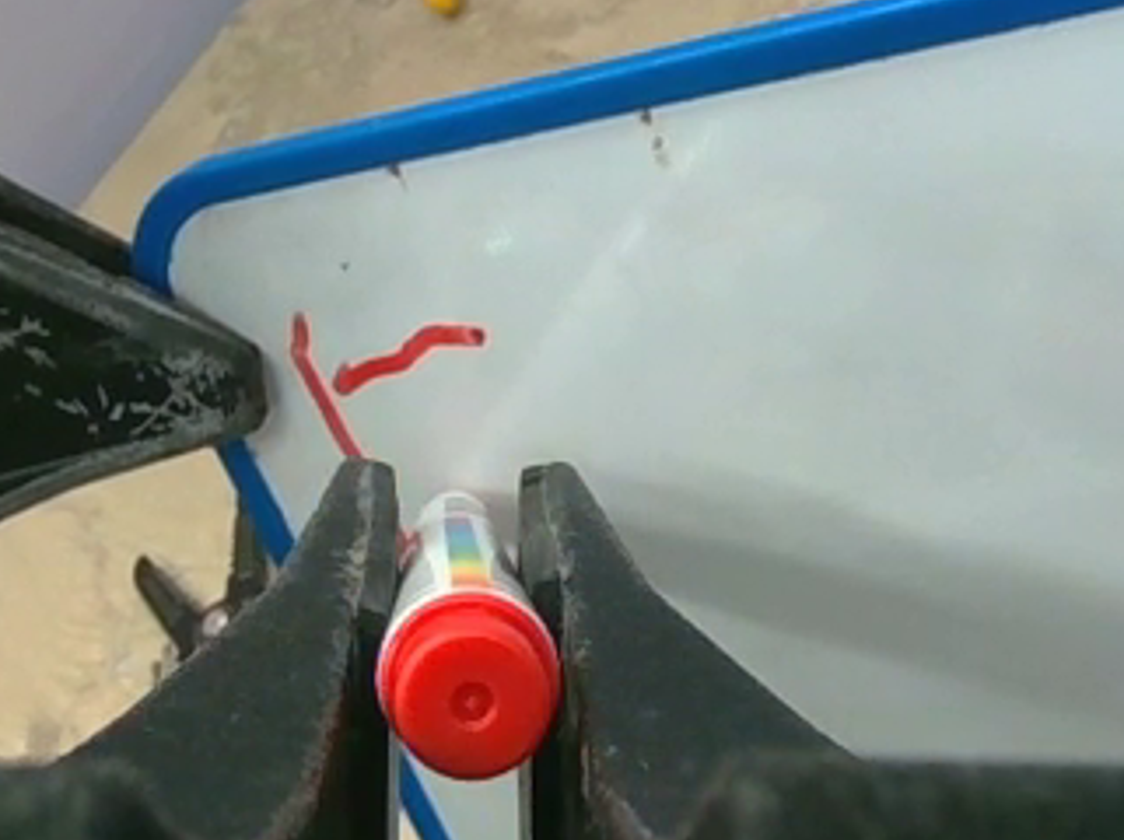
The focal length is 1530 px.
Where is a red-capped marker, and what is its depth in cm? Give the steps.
Pixel: (467, 684)
Edges: (376, 684), (529, 606)
Apparent size = sqrt((529 - 376)^2 + (684 - 606)^2) = 172 px
True size: about 1.1 cm
Distance from the camera = focal length * true size / apparent size = 1530 * 1.1 / 172 = 9.8 cm
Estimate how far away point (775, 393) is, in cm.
18.1
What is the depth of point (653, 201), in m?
0.177
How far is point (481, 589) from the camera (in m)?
0.099
